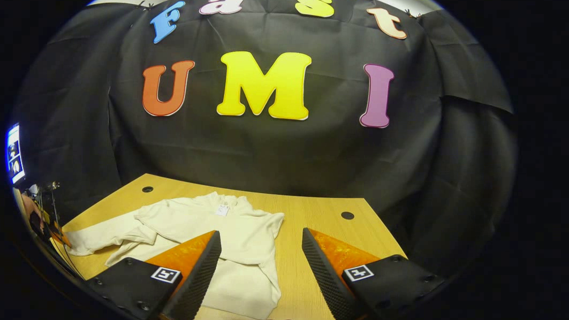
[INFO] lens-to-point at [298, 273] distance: 12.7 inches
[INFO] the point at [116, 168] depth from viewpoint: 26.7 inches
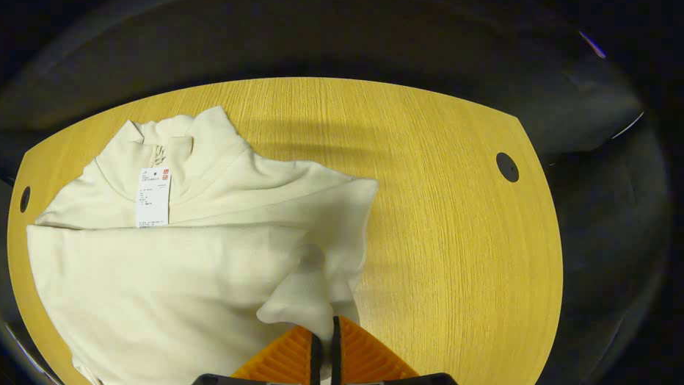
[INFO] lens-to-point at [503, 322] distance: 8.1 inches
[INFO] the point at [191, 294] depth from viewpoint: 6.1 inches
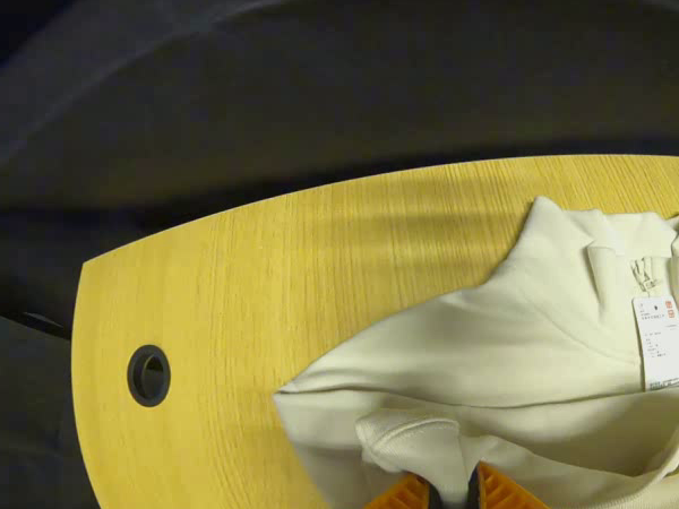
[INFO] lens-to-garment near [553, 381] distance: 6.0 inches
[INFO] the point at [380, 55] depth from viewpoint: 5.8 inches
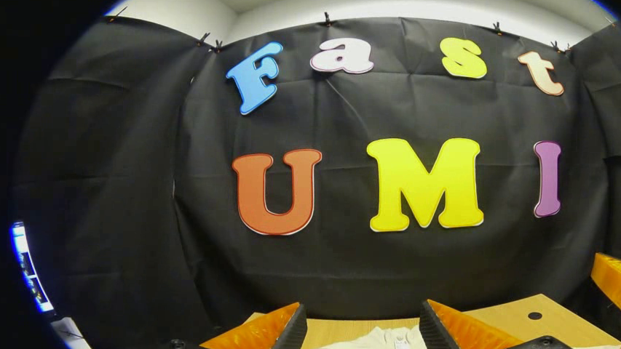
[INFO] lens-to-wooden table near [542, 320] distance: 10.3 inches
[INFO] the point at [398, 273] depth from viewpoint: 22.0 inches
